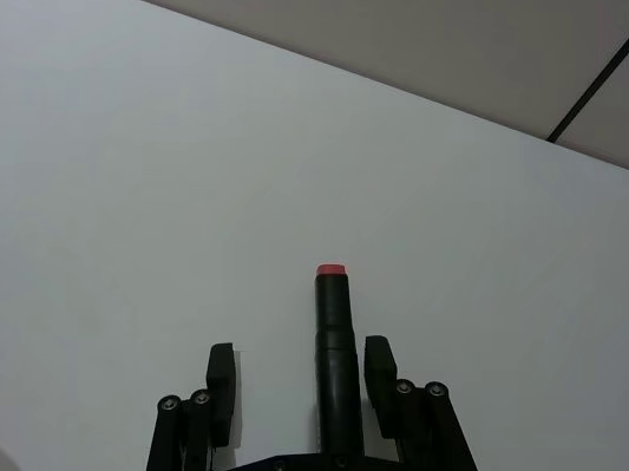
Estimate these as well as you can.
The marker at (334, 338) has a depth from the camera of 18.0 centimetres.
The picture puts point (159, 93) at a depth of 25.6 centimetres.
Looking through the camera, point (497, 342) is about 20.4 centimetres away.
